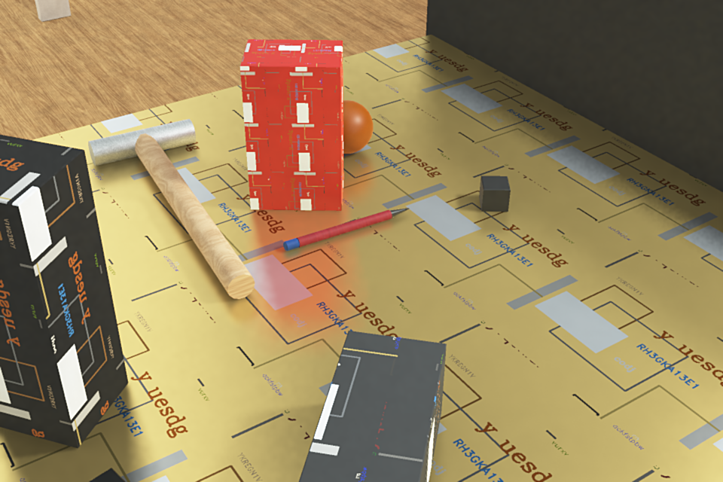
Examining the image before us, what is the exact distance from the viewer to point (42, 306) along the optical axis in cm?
58.5

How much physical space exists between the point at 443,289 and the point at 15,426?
36.3cm

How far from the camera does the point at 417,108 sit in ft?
3.596

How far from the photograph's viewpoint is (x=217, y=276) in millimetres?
808

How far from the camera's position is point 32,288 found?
578 millimetres

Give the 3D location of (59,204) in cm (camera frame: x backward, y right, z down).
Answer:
(-58.1, -18.9, -2.3)

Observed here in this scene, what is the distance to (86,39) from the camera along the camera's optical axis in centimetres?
347.6

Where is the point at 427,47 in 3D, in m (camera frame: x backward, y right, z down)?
(-1.243, 0.088, -0.258)

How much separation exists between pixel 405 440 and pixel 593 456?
0.531ft

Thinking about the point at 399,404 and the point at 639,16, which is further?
the point at 639,16

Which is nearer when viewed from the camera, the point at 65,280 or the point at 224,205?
the point at 65,280

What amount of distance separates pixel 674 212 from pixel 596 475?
1.191 ft

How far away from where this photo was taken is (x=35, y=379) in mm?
629

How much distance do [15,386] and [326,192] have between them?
0.363 m

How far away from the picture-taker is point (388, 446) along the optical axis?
0.570m

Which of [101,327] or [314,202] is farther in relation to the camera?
[314,202]

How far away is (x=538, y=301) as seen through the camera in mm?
798

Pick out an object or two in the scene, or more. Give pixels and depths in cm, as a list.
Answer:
- pen [341,229]: 87.5 cm
- box [294,123]: 86.0 cm
